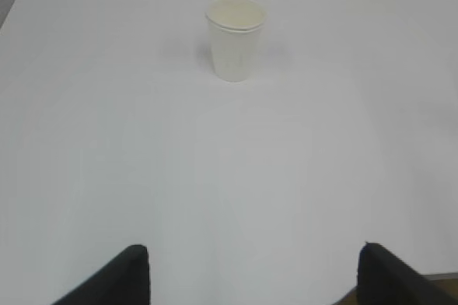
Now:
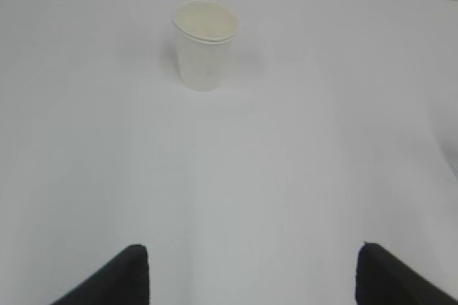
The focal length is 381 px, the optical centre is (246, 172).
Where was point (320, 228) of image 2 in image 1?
[355, 195]
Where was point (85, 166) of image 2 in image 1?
[133, 147]
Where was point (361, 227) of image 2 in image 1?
[395, 194]
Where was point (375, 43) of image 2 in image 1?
[399, 31]
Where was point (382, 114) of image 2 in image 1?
[411, 93]
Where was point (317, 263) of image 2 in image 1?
[353, 226]
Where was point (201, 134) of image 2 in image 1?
[236, 118]
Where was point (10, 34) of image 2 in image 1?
[64, 43]
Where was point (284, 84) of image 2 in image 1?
[311, 72]
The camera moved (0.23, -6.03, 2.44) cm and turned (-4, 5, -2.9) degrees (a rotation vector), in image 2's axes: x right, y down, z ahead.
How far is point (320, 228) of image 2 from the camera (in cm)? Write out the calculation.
In image 1: (355, 195)
Lens distortion: small
Without the rotation = (355, 195) rotated by (4, -5, 2.9) degrees = (319, 173)
Shift in y = 173 − 228 = -55 px
Pixels from centre = 173 − 172 = 1 px
Depth = (focal length × move down − pixels from centre × move ahead) ÷ shift = (381 × (-6.03) − 1 × 2.44) ÷ (-55) = (-2297.43 − 2.44) ÷ (-55) = -2299.87 ÷ (-55) = 41.8 cm
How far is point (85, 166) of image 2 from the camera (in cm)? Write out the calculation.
In image 1: (133, 147)
Lens distortion: small
Without the rotation = (133, 147) rotated by (4, -5, 2.9) degrees = (97, 112)
Shift in y = 112 − 166 = -54 px
Pixels from centre = 112 − 172 = -60 px
Depth = (focal length × move down − pixels from centre × move ahead) ÷ shift = (381 × (-6.03) − (-60) × 2.44) ÷ (-54) = (-2297.43 − (-146.4)) ÷ (-54) = -2151.03 ÷ (-54) = 39.8 cm
